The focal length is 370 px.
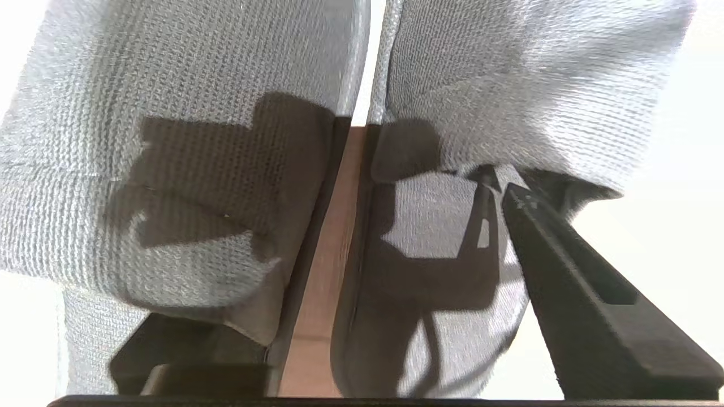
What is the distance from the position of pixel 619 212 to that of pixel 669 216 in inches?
0.93

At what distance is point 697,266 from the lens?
173 millimetres

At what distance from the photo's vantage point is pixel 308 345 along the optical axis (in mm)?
183

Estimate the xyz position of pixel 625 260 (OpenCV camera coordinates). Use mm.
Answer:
(123, 27, 171)

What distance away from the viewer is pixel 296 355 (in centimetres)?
18.4

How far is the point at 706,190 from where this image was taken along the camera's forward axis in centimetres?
16.0

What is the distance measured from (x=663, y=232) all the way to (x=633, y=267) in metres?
0.021

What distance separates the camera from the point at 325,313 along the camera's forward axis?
0.174 metres

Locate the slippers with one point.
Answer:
[169, 142]

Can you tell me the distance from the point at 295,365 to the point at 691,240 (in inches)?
7.81

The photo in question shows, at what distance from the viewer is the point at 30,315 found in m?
0.174

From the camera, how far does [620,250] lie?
0.556 ft

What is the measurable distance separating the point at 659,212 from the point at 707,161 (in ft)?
0.089

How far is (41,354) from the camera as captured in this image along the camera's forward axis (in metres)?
0.181

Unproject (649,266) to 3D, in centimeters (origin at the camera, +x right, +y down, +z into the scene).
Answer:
(13.5, 3.0, 17.2)
